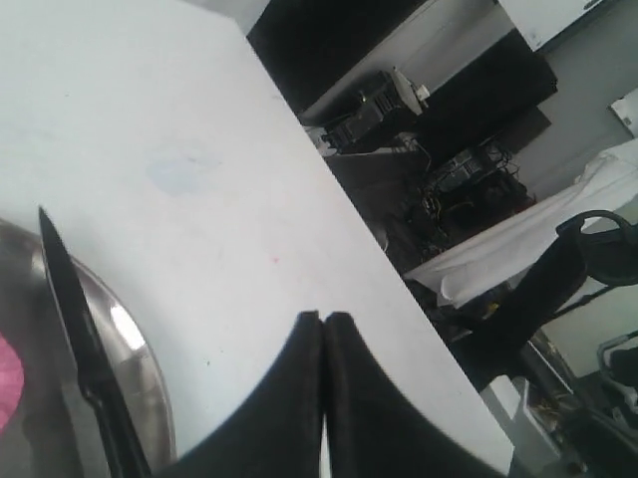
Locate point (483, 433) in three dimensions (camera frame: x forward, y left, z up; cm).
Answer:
(62.2, -20.9, -27.3)

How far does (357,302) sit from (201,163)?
240 mm

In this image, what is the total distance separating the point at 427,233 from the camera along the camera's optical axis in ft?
11.066

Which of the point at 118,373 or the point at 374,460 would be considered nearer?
the point at 374,460

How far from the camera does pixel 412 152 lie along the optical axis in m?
3.800

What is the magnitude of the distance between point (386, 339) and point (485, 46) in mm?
3190

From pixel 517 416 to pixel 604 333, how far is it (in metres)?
1.835

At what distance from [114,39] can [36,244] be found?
0.291 m

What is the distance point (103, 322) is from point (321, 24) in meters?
2.298

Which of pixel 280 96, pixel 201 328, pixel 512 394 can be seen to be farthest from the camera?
pixel 512 394

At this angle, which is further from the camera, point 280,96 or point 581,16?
point 581,16

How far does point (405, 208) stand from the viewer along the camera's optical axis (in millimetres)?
3350

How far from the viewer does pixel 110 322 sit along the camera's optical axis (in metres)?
0.319

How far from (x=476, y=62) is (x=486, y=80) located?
0.212 meters

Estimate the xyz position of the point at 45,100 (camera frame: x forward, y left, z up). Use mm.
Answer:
(400, 220, 94)

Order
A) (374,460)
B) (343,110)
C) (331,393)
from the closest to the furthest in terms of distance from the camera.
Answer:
1. (374,460)
2. (331,393)
3. (343,110)

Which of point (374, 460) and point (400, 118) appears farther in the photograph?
point (400, 118)

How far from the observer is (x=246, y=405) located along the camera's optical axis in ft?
0.252

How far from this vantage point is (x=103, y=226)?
372mm

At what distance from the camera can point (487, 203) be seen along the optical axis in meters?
4.120

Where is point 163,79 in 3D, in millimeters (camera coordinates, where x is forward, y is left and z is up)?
(545, 170, 152)

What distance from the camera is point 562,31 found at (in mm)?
2926

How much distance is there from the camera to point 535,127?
4.498 meters
